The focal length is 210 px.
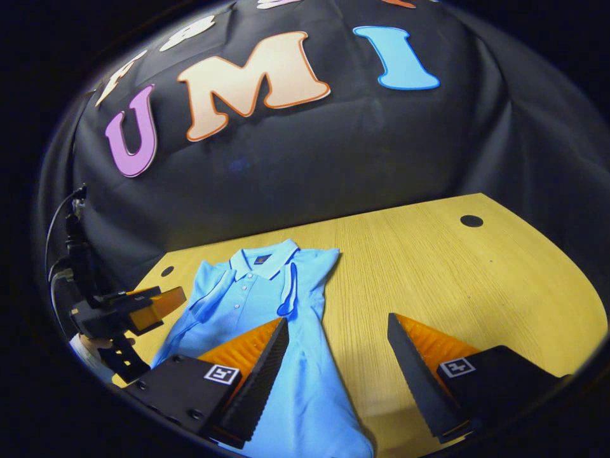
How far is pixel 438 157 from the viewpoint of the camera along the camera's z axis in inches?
15.95

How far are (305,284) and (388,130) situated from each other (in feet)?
1.34

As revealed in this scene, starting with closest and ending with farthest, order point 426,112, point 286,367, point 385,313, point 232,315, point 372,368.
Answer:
point 372,368 < point 286,367 < point 385,313 < point 232,315 < point 426,112

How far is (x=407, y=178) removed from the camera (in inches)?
17.56

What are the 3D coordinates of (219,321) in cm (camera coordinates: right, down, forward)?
(-15.7, 18.0, 30.1)

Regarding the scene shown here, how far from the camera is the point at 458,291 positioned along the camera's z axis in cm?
21.5

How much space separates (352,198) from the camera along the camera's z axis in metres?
0.49

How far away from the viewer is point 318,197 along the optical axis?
19.47 inches

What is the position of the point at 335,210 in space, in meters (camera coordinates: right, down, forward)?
(0.078, -0.053, 0.512)

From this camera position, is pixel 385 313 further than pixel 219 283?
No

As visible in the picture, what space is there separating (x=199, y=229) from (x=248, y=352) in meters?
0.58

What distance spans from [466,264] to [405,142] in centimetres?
33.5

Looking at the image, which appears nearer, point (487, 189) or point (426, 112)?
point (426, 112)

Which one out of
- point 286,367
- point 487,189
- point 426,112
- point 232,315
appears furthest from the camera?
point 487,189

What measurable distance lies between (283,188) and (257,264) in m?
0.21

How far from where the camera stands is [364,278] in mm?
308

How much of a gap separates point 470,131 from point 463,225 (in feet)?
1.05

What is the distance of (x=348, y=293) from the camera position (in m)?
0.29

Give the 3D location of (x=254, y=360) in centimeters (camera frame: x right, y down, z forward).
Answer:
(-3.0, 7.6, 8.3)

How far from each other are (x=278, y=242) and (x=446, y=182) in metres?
0.49

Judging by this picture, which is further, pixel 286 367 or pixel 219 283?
pixel 219 283

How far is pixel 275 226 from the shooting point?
21.69 inches

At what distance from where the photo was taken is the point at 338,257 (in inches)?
14.84
